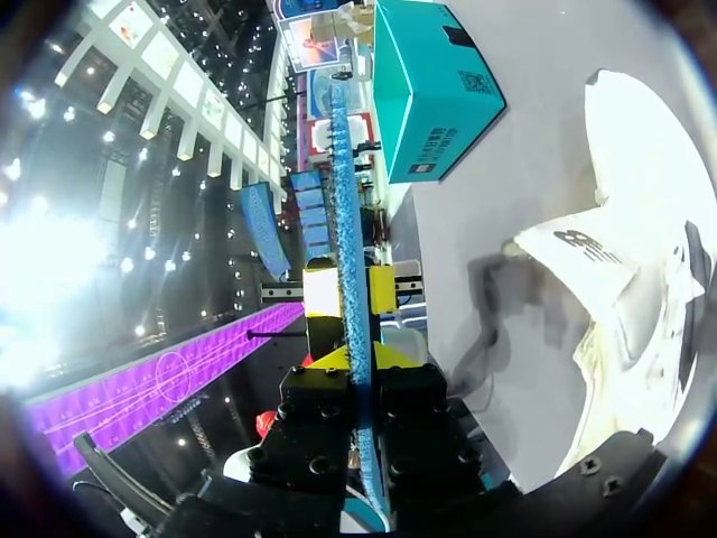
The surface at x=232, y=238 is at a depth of six hundred seventy-eight centimetres.
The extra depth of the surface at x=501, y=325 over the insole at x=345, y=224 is twenty-eight centimetres.
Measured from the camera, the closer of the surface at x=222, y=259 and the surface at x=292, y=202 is the surface at x=222, y=259.
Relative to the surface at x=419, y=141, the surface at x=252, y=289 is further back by seven hundred thirty-three centimetres.
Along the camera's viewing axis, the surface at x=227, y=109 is five hundred sixty-nine centimetres out.
